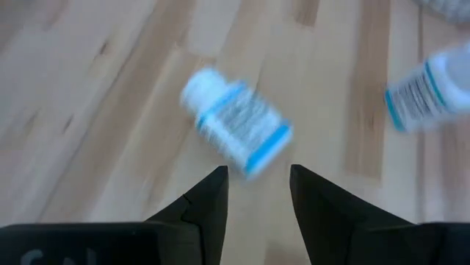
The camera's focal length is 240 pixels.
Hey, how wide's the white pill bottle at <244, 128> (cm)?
5.1 centimetres

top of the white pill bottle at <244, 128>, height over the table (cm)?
4.0 centimetres

